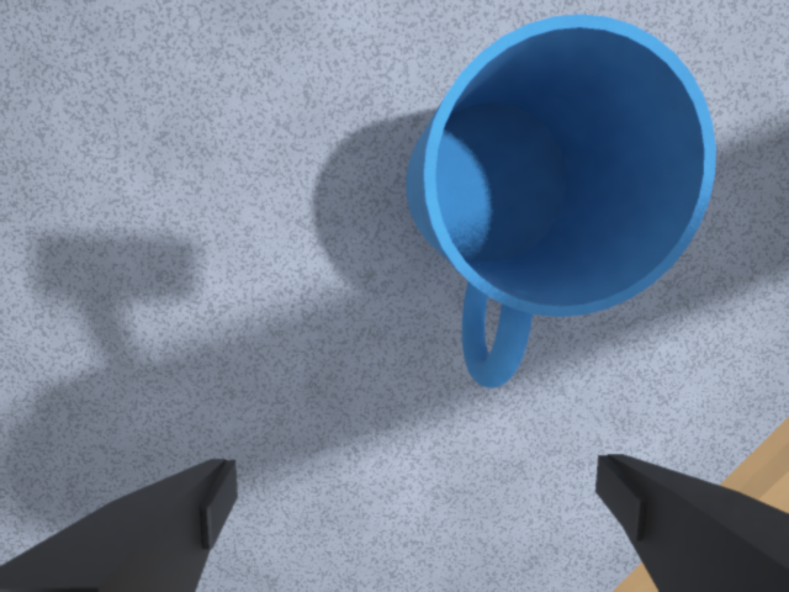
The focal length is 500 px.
1. What's the remaining forward stroke to the mug at (561, 176) (millimeters)? No need to be exact. Return JSON.
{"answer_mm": 118}
2. What's the remaining forward stroke to the spot at (265, 278) (millimeters)? No need to be exact. Return JSON.
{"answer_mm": 125}
3. What's the remaining forward stroke to the spot at (455, 517) (millimeters)? No need to be exact. Return JSON.
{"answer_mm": 127}
4. What's the remaining forward stroke to the spot at (241, 501) (millimeters)? No need to be exact. Return JSON.
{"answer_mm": 128}
5. Where is the spot at (455, 517) left-right relative to the gripper fingers, and how far (millimeters)? No need to be exact. Return JSON. Positive means right.
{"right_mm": 31}
6. By how much, and which way, is the mug at (561, 176) off to the side of the gripper (millimeters)? No need to be exact. Return JSON. Positive means right.
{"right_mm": 74}
7. Please state the horizontal and vertical adjustment that aligns the gripper's axis with the spot at (265, 278). In millimeters, please. No need to be exact. Return JSON. Use signs: + is right and down.
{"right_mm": -63, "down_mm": -32}
8. The gripper must shift which way to line up with the spot at (241, 501), left or right? Return JSON.
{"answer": "left"}
